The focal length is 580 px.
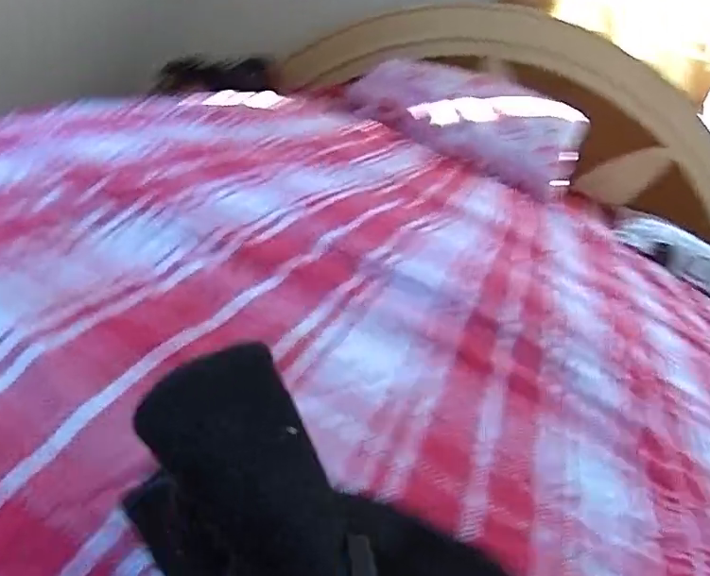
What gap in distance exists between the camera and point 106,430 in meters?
0.206

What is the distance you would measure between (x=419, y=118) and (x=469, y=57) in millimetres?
578

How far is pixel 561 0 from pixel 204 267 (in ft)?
5.683

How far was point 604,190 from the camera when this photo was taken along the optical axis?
171.5 centimetres

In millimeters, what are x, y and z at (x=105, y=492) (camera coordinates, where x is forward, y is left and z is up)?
(180, 88, -70)

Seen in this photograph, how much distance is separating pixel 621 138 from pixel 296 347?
1.683 metres

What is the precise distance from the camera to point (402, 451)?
0.889 ft

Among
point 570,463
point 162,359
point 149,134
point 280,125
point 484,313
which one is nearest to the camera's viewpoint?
point 162,359

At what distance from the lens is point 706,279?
135.3 cm

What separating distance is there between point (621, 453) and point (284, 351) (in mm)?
249

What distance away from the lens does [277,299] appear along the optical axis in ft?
1.188

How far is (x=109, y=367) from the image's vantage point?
239mm

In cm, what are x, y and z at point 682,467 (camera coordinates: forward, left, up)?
(38.9, -26.3, -12.7)

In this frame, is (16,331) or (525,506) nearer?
(16,331)

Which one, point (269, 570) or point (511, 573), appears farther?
point (511, 573)

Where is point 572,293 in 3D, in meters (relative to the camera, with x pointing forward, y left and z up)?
(0.703, -0.276, 0.002)

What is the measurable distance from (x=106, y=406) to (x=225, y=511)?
145 mm

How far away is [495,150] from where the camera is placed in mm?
1278

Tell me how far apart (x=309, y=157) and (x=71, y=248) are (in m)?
0.498

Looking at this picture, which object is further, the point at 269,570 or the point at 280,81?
the point at 280,81

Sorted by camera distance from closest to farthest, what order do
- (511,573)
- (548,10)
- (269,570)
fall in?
1. (269,570)
2. (511,573)
3. (548,10)

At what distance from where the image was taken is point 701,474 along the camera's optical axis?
39.4 cm

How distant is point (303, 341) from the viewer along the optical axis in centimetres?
32.8
